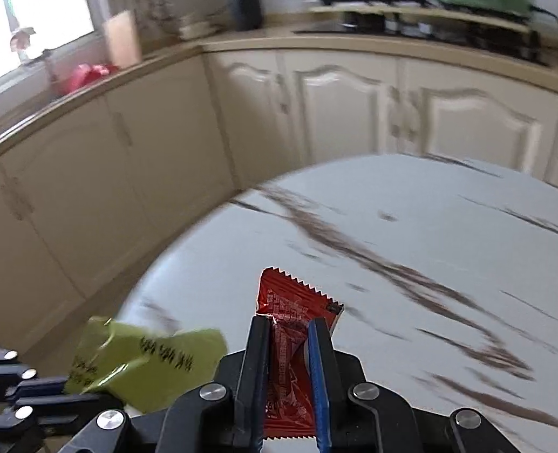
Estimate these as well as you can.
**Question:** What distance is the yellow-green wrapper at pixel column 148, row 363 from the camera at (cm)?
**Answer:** Its depth is about 14.2 cm.

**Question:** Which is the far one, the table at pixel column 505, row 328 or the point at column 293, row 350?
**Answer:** Farther: the table at pixel column 505, row 328

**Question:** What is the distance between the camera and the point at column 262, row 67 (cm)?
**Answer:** Its depth is about 100.8 cm.

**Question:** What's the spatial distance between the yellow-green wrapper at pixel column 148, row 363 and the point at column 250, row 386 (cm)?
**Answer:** Close to 8.7 cm.

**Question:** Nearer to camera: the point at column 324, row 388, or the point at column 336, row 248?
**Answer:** The point at column 324, row 388, it seems.

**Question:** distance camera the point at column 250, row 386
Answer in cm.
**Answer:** About 8.0 cm.

